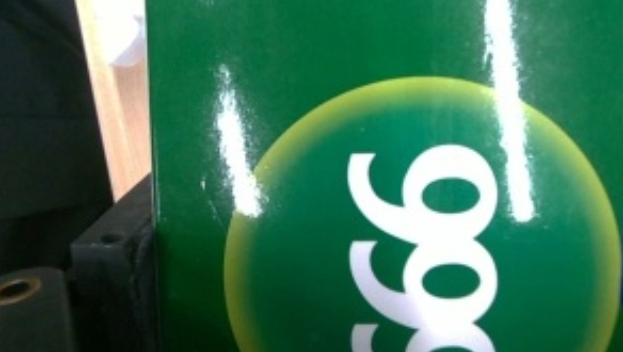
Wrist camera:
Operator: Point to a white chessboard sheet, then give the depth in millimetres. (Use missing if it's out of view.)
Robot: missing
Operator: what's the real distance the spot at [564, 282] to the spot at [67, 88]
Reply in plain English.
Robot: That's roughly 310mm.
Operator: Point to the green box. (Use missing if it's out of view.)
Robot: [419, 154]
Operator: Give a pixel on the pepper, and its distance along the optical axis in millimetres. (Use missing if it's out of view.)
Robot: missing
